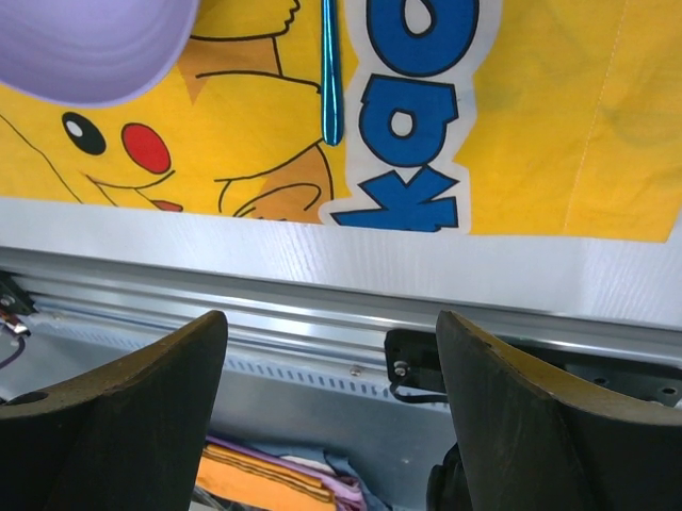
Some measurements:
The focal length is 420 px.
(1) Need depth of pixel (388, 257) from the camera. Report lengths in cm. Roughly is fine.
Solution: 27 cm
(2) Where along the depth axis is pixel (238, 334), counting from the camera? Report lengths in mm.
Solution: 393 mm
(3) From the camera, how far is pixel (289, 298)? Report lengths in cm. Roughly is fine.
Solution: 34 cm
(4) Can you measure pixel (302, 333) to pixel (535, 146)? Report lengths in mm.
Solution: 242 mm
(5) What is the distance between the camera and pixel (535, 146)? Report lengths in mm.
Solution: 186 mm
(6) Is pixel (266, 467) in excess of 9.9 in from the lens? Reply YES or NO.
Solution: YES
